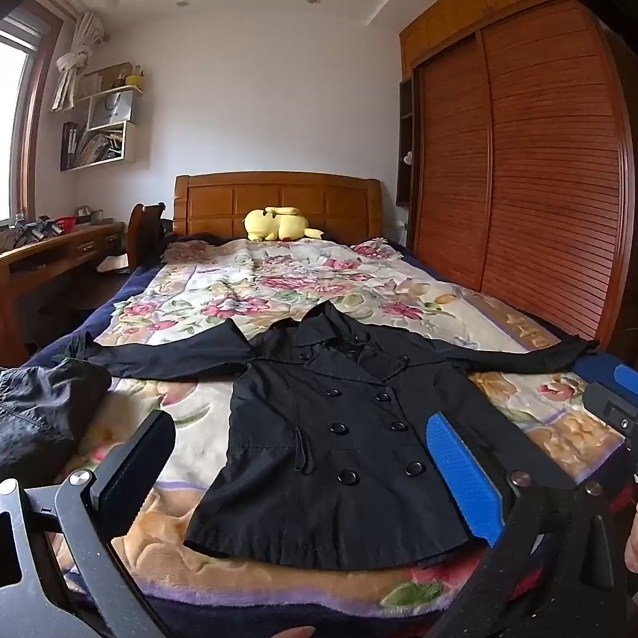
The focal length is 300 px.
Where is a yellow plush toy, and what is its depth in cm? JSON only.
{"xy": [268, 225], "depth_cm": 163.8}
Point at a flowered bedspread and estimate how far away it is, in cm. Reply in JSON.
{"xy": [257, 284], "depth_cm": 109.6}
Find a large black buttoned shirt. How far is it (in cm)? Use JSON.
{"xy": [331, 479], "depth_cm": 32.1}
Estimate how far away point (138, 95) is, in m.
1.397
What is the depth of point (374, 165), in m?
1.879
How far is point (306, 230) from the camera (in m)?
1.681
